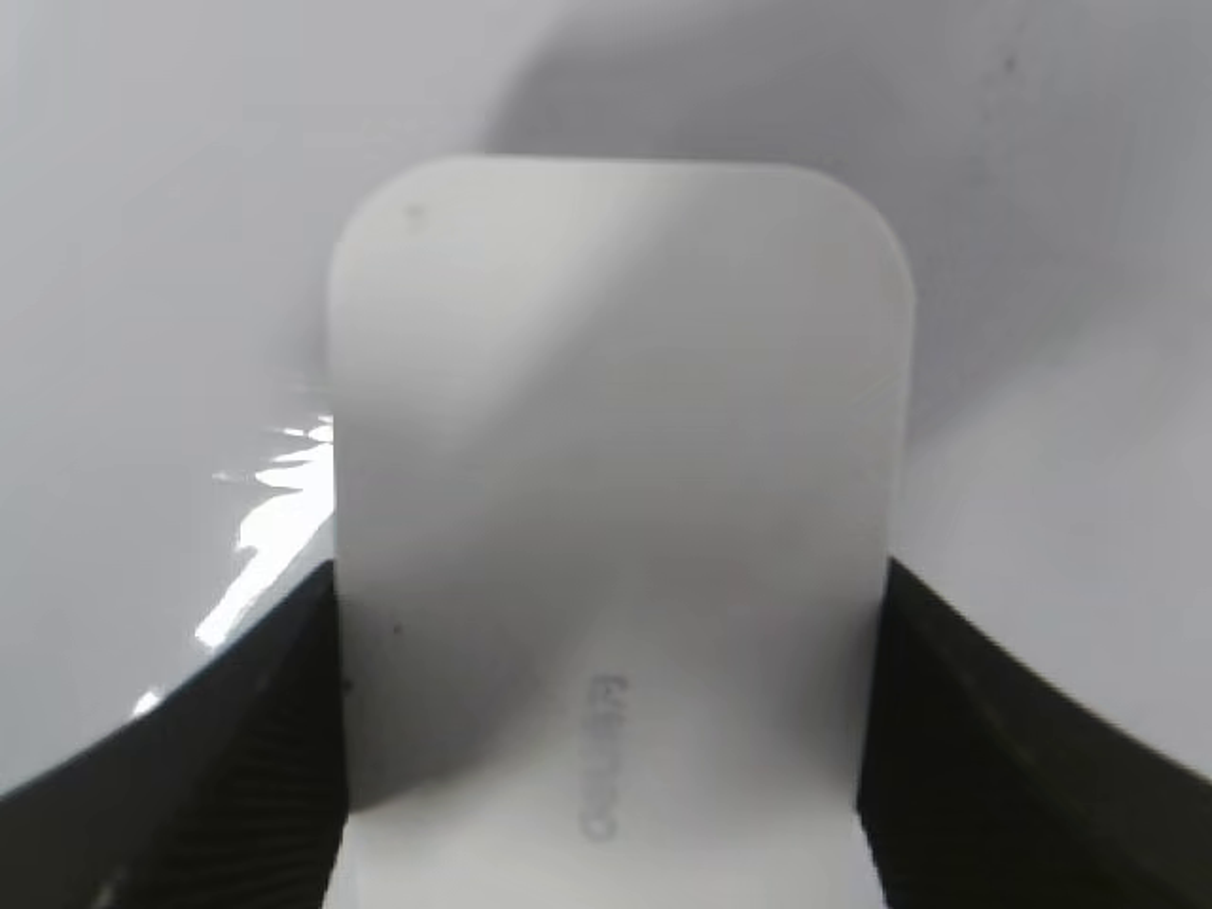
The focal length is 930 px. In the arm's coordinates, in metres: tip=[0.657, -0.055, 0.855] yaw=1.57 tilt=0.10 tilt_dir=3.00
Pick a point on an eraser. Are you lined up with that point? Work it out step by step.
Eraser: at (616, 474)
Going straight down, the gripper lands at: (601, 615)
Error right in the picture ≈ 0.001 m
Error up in the picture ≈ 0.025 m
Picture right, in the arm's axes = (cos(yaw), sin(yaw)) = (cos(1.57), sin(1.57)) = (0.001, 1.000)
Picture up, in the arm's axes = (-sin(yaw), cos(yaw)) = (-1.000, 0.001)
Move = error right × picture right + error up × picture up = 0.001 × (0.001, 1.000) + 0.025 × (-1.000, 0.001) = (-0.025, 0.001) m
Target = tip + move = (0.657, -0.055) + (-0.025, 0.001) = (0.632, -0.054) m
Length of the move = √((-0.025)² + 0.001²) = 0.025 m
Lined up (within 0.02 m)? 0.025 ≥ 0.02, so no
